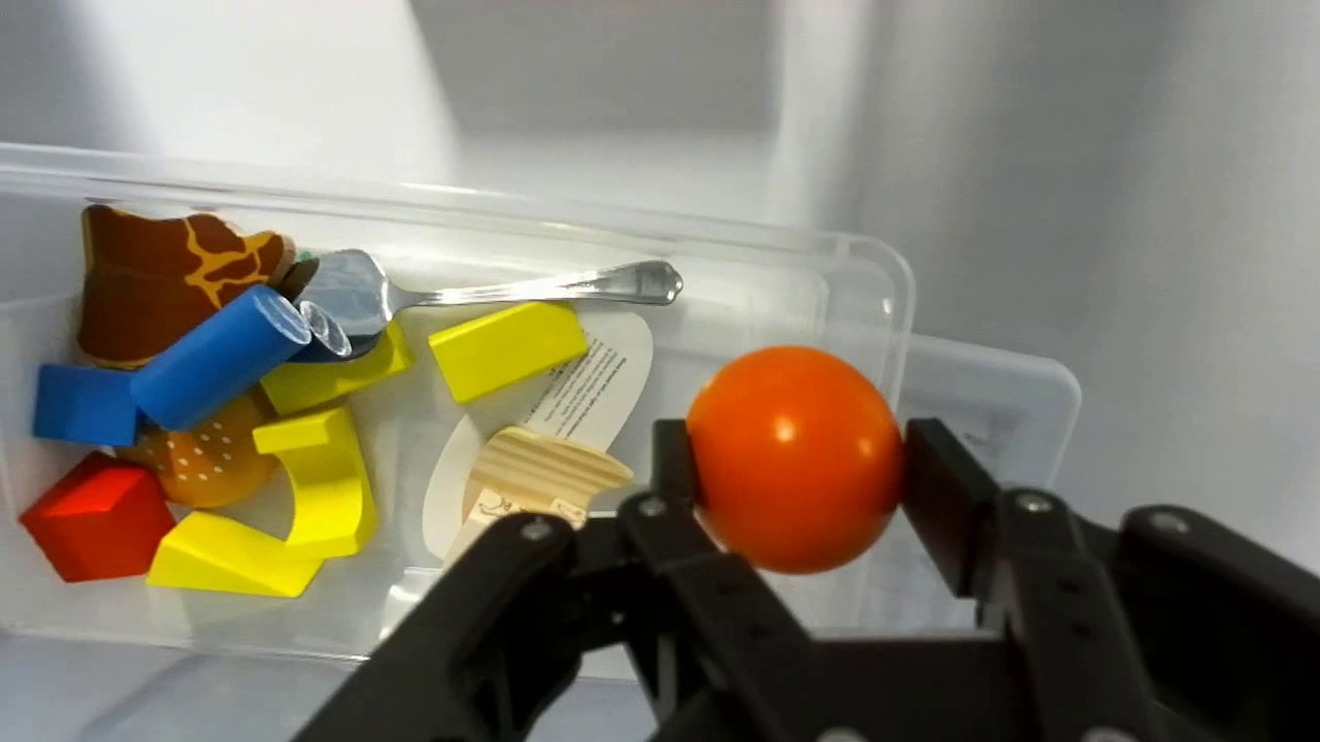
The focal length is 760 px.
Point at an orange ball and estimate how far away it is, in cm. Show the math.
Pixel: (793, 458)
Edge pixels: (782, 346), (811, 574)
Span in pixels = sqrt((811 - 782)**2 + (574 - 346)**2) = 230 px
Physical span ~ 4.8 cm
Depth = focal length * physical span / span in pixels = 760 * 4.8 / 230 = 15.9 cm
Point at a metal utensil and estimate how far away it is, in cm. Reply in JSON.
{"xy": [536, 291], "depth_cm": 32.1}
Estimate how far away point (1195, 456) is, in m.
0.376
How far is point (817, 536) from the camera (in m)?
0.151
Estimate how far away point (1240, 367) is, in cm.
36.2
